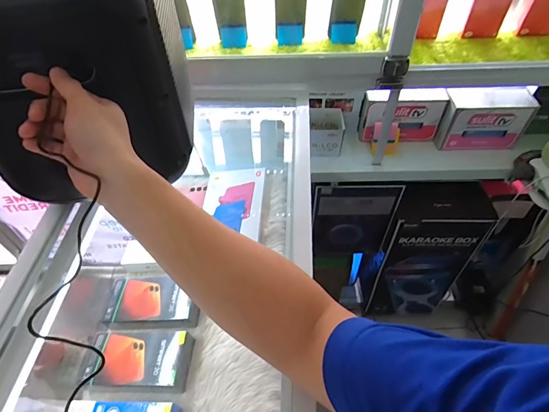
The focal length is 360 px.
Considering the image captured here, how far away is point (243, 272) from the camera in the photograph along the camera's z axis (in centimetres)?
34.0

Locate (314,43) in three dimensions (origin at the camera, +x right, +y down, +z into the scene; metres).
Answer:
(0.100, -0.411, 0.912)

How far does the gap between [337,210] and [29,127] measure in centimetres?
86.4

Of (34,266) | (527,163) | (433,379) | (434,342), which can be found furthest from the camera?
(527,163)

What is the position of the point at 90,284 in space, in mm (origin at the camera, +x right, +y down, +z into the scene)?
(-383, 164, 751)

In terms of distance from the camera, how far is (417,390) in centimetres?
23.3

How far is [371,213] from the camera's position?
109.8 centimetres

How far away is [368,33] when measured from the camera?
937 millimetres

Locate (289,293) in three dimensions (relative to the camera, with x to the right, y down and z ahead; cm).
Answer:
(1.4, 8.3, 34.2)

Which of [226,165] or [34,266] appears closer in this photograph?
[34,266]

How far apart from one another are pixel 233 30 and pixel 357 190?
0.531 meters

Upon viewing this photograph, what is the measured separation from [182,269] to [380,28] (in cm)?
85.0

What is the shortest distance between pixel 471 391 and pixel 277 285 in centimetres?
17.5

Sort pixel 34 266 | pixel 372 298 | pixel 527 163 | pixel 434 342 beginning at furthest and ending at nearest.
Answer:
pixel 372 298 > pixel 527 163 > pixel 34 266 > pixel 434 342

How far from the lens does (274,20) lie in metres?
0.873

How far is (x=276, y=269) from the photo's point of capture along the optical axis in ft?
1.139

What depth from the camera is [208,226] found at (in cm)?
35.4

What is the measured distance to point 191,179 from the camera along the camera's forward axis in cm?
94.3

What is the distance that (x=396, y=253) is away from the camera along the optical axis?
1.216m

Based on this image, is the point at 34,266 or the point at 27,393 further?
the point at 27,393

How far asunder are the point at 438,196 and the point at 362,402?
0.969 m

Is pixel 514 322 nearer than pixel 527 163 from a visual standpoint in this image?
No

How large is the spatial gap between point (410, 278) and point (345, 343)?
1109 mm
